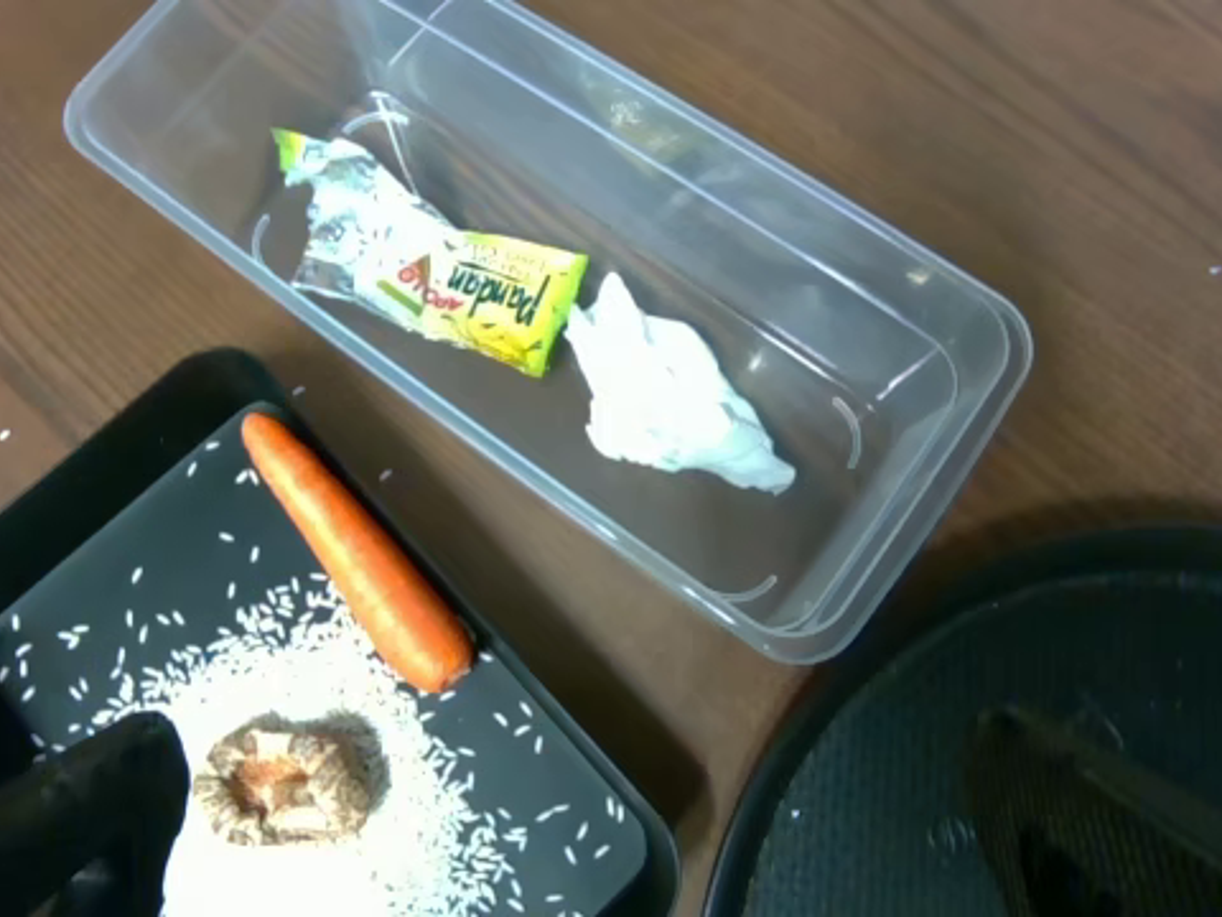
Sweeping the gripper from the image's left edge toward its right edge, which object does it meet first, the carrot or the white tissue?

the carrot

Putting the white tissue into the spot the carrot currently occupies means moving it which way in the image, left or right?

left

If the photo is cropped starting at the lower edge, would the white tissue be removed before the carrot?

no

